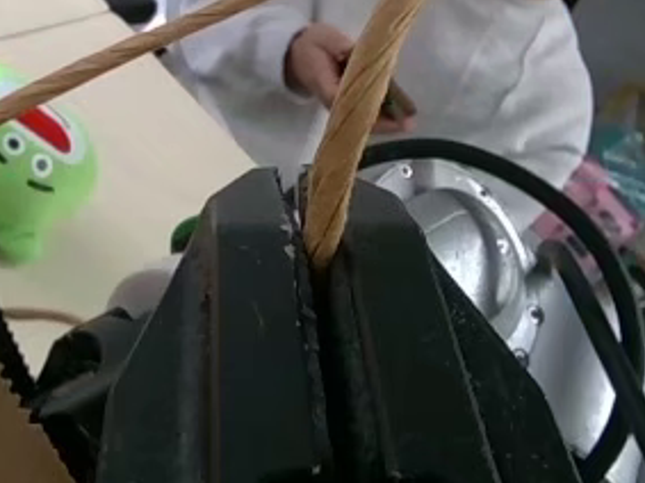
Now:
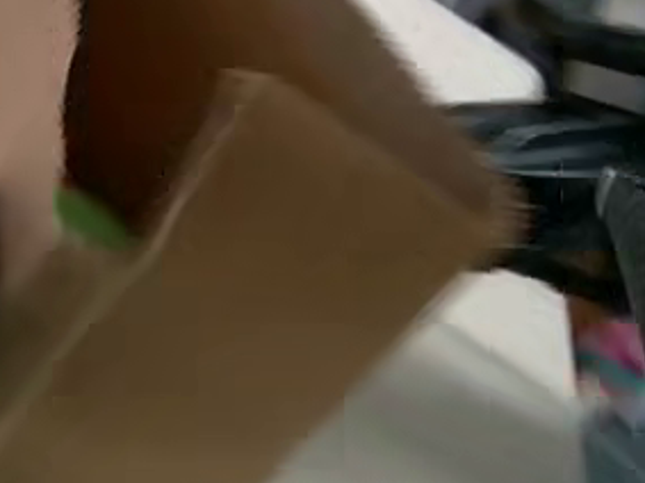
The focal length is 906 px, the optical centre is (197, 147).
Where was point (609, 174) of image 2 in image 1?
on the gripper
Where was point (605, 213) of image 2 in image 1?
on the gripper
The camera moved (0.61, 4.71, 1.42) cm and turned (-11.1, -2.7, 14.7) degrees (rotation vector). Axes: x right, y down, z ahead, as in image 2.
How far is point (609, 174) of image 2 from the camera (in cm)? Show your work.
Match in image 1: it moves with the camera, so can't triangulate
Depth ≈ 10.1 cm
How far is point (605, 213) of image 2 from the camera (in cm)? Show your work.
Match in image 1: it moves with the camera, so can't triangulate
Depth ≈ 10.2 cm
